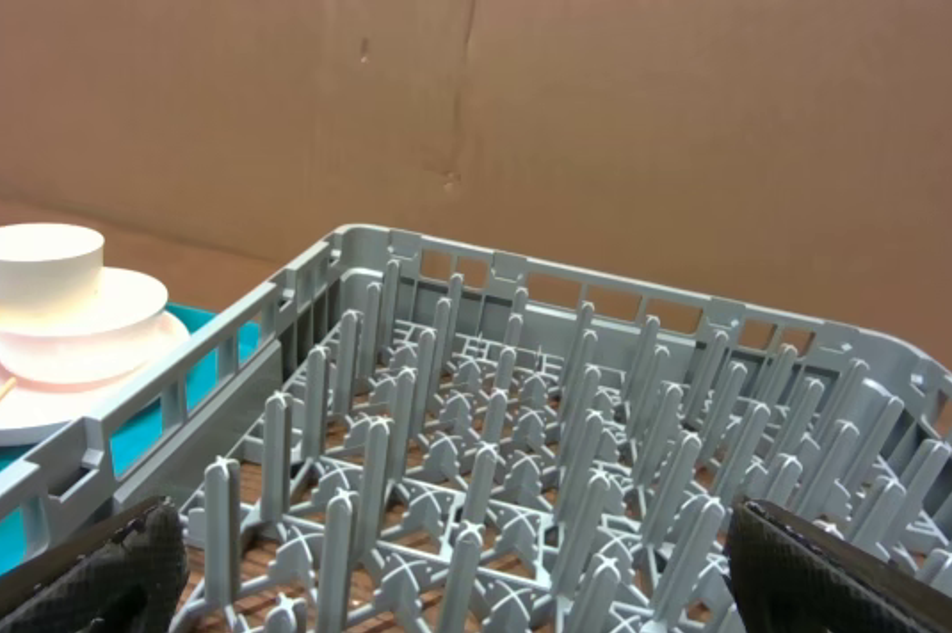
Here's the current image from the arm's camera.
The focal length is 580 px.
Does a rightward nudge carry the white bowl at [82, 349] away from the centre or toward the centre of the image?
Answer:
Toward the centre
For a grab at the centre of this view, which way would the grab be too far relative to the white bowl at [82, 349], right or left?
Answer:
Right
